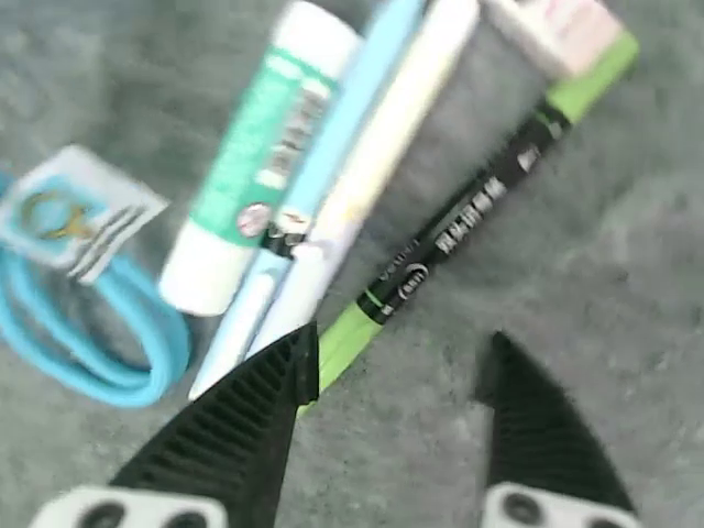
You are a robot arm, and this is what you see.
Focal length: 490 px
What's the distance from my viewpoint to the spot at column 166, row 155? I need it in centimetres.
about 14.2 centimetres
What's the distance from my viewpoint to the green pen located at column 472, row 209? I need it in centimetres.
about 14.3 centimetres
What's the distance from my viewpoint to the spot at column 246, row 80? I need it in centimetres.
about 13.7 centimetres
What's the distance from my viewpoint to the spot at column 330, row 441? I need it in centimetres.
about 16.3 centimetres
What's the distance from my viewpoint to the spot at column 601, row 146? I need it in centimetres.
about 14.1 centimetres
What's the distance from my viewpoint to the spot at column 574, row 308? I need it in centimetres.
about 15.2 centimetres
